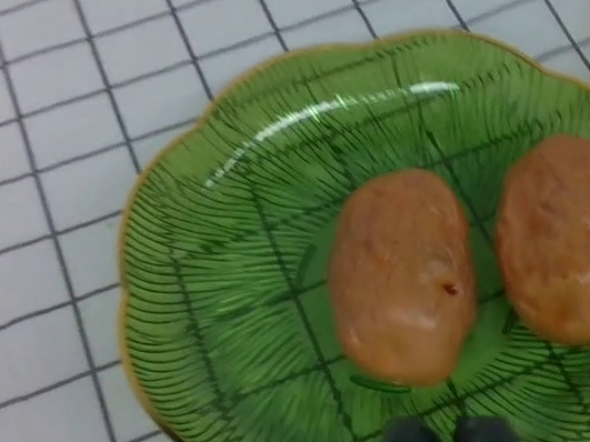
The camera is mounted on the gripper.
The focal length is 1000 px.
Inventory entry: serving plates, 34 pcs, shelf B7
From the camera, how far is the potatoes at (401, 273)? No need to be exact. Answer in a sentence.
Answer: The distance between the lens and the potatoes at (401, 273) is 40 cm.
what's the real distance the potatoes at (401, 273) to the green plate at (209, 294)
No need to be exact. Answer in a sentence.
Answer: The potatoes at (401, 273) and the green plate at (209, 294) are 11 cm apart.
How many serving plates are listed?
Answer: 34 pcs
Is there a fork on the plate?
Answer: No, there is no fork on the plate.
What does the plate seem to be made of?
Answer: It seems to be made of see-through glass or plastic.
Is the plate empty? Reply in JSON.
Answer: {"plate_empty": false}
